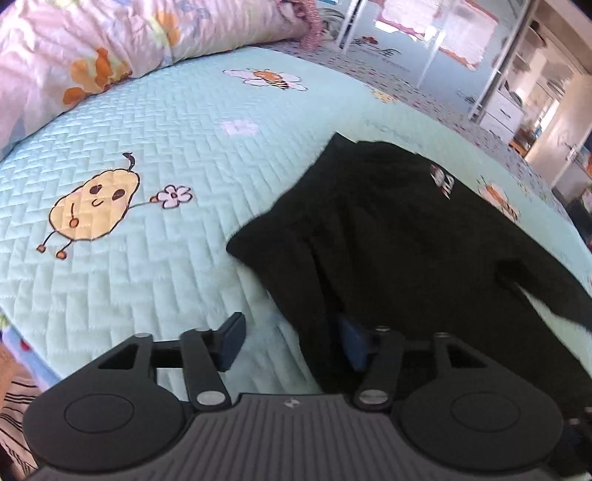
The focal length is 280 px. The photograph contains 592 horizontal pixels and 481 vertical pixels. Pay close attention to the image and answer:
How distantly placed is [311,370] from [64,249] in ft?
0.61

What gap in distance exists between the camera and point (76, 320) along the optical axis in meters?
0.12

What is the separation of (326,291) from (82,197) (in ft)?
0.70

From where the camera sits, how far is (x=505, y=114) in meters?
1.61

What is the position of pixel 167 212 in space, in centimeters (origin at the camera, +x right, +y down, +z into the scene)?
(-9.7, -3.0, 19.9)

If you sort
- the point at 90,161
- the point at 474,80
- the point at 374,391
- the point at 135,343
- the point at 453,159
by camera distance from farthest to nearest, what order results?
1. the point at 474,80
2. the point at 453,159
3. the point at 90,161
4. the point at 135,343
5. the point at 374,391

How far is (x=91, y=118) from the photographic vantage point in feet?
0.85

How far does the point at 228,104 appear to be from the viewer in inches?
14.08

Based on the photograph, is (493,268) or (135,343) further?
(493,268)

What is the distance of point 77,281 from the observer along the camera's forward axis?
14.0 centimetres

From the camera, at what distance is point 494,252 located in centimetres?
25.2

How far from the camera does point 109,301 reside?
140mm

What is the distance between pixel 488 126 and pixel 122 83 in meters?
2.57

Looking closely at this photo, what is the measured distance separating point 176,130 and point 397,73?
7.370 ft

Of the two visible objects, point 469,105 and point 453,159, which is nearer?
point 453,159

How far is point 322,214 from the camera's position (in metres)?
0.22

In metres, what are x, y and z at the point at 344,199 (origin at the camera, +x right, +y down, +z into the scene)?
(0.047, -0.045, 0.239)
